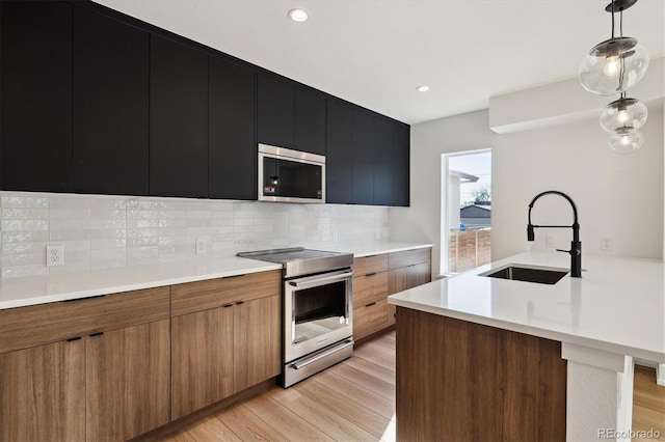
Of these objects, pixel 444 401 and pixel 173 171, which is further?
pixel 173 171

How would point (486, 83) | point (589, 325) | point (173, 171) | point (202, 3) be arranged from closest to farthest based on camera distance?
point (589, 325) < point (202, 3) < point (173, 171) < point (486, 83)

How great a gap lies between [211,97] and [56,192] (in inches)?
42.9

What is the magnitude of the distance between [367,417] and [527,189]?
2.64 meters

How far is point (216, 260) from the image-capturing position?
2.48 meters

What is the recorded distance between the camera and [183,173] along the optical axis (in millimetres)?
2131

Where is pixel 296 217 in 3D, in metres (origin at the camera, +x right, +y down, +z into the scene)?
(-0.36, -0.04, 3.27)

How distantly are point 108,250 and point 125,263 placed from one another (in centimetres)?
13

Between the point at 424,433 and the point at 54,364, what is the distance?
64.1 inches

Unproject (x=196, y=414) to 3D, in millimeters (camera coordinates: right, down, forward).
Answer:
(-825, 1179, 1986)

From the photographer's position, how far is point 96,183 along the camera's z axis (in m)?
1.78

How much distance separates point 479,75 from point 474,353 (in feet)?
7.67

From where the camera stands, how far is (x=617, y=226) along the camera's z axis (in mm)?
2775

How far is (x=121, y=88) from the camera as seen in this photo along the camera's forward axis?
6.08 ft

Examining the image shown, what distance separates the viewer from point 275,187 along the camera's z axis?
2625 millimetres

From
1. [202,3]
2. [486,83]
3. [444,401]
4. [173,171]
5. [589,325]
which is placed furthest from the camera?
[486,83]

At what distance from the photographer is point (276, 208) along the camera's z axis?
3.08 m

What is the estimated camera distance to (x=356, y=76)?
2.71 m

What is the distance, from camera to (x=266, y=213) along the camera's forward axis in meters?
3.00

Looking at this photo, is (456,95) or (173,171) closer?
(173,171)

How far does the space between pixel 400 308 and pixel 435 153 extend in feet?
9.87

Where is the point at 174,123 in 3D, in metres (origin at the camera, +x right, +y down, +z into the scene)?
(-1.01, -0.62, 2.08)
